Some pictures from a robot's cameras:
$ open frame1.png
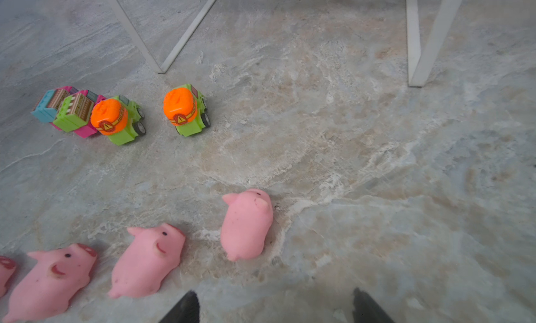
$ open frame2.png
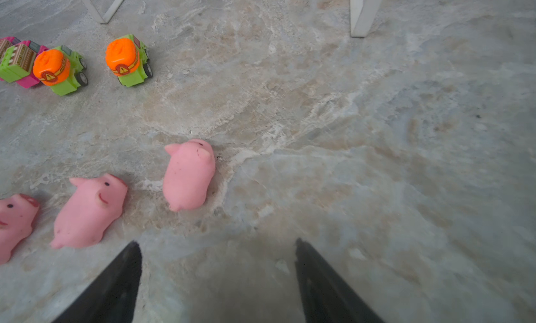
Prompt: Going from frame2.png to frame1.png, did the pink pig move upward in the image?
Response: no

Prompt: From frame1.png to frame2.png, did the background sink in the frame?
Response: no

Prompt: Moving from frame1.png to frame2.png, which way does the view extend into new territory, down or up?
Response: down

